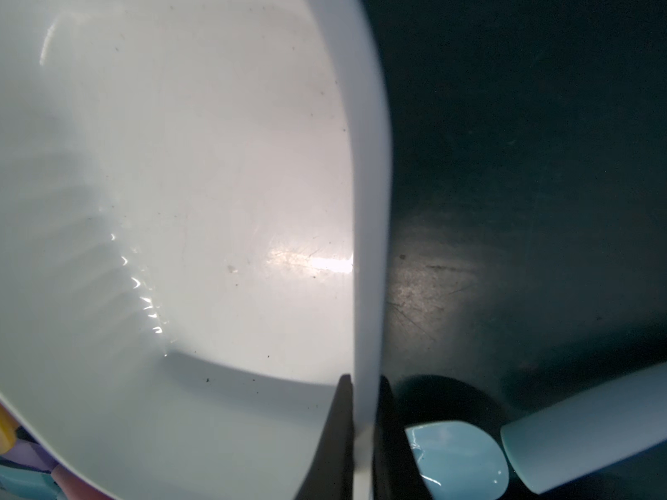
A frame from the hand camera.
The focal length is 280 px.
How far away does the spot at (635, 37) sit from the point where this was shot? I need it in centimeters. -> ~7.4 centimeters
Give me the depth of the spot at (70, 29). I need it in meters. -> ~0.112 meters
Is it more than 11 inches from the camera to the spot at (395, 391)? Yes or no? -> no
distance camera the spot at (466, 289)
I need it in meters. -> ~0.126 meters
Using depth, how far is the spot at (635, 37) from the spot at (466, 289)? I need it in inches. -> ~3.8 inches
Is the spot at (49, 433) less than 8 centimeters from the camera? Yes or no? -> no
